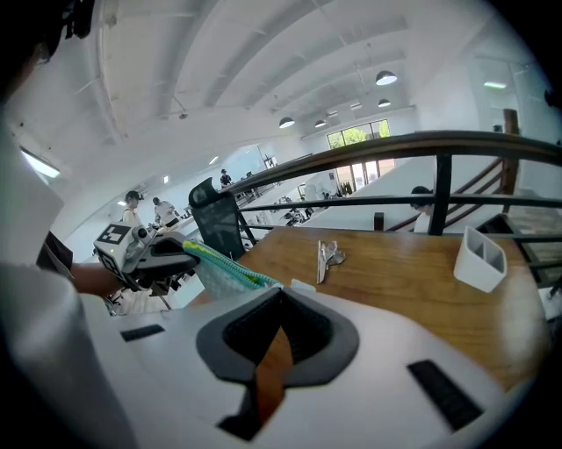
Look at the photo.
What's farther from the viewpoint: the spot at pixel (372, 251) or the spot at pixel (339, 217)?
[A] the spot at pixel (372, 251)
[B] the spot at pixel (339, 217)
B
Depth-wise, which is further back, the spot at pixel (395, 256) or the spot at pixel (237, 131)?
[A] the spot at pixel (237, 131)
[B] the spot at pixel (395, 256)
A
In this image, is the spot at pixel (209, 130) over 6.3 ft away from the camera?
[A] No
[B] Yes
B
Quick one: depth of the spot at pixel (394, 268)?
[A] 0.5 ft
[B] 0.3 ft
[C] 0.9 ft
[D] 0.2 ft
C
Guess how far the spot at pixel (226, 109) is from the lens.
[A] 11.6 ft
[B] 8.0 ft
A
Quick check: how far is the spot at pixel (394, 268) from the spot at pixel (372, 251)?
0.3 ft
